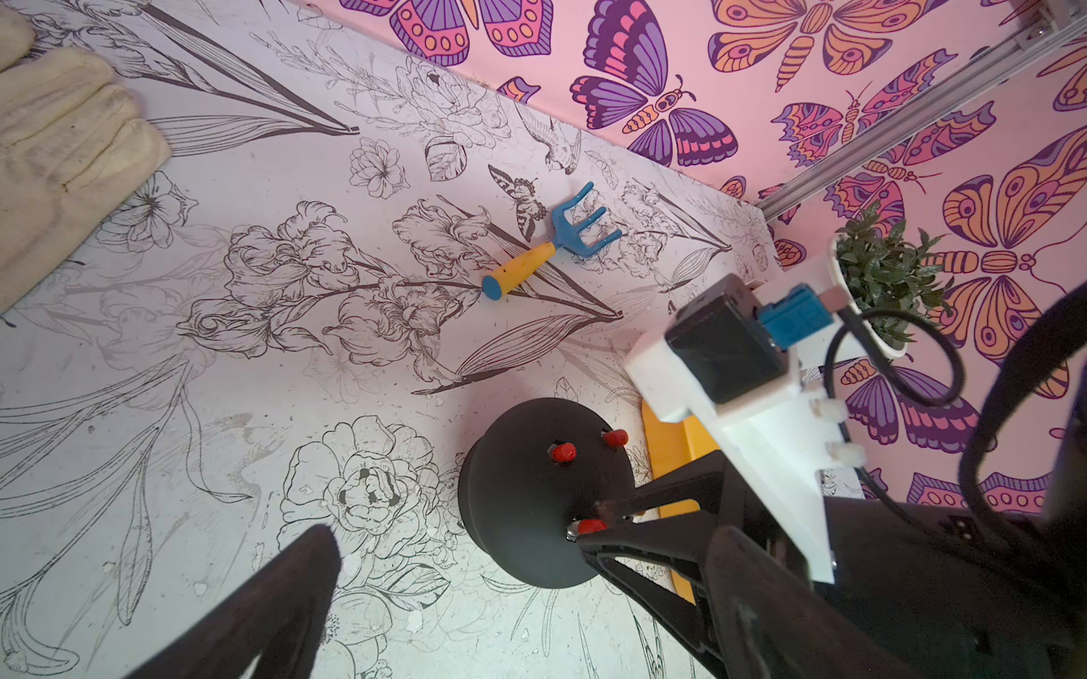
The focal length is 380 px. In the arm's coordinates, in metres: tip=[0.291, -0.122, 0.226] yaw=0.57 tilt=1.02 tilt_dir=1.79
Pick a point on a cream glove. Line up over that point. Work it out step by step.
Cream glove: pixel (81, 151)
Spot straight below the gripper: (372, 539)
Offset right in the picture ≈ -0.222 m
Offset up in the picture ≈ 0.213 m
Picture right, in the arm's axes = (cos(yaw), sin(yaw)) = (cos(0.57), sin(0.57)) = (0.842, 0.540)
Picture up, in the arm's axes = (-sin(yaw), cos(yaw)) = (-0.540, 0.842)
Move = offset right × picture right + offset up × picture up = -0.222 × (0.842, 0.540) + 0.213 × (-0.540, 0.842) = (-0.302, 0.059) m
New position = tip + move = (0.291, -0.122) + (-0.302, 0.059) = (-0.011, -0.063) m
Length of the move = √((-0.302)² + 0.059²) = 0.308 m
Lined up to begin with (within 0.02 m)? 0.308 ≥ 0.02, so no
